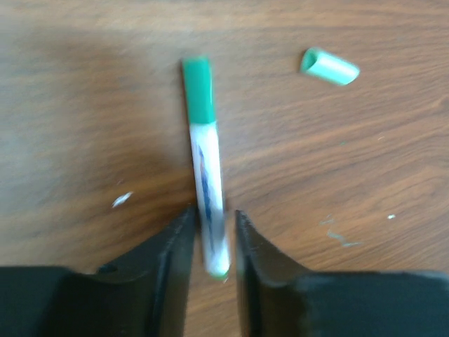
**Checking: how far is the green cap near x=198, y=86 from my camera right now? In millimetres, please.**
119 millimetres.

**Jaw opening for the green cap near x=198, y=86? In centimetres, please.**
1.3 centimetres.

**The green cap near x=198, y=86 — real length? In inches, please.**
1.1 inches.

